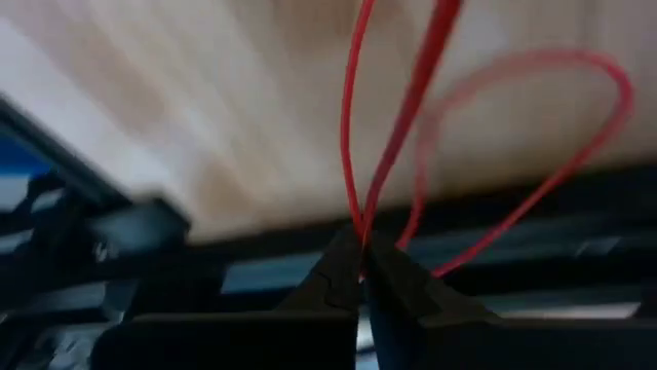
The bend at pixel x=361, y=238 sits 10 centimetres from the camera.
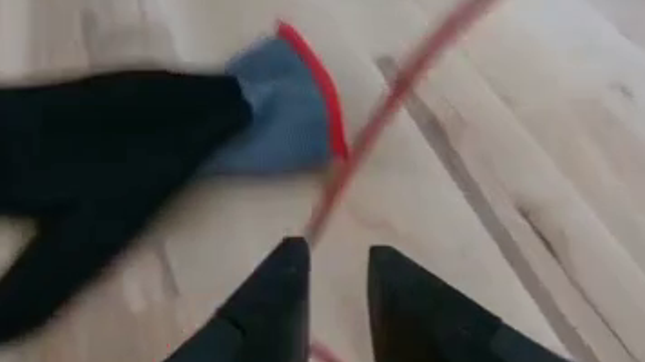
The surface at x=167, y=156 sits 22 centimetres from the camera.
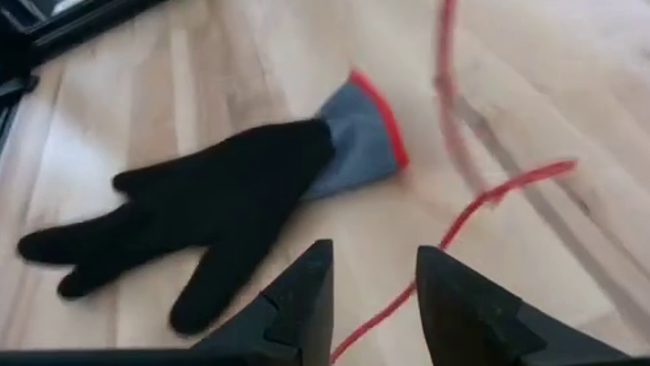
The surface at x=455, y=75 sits 26 centimetres from the camera.
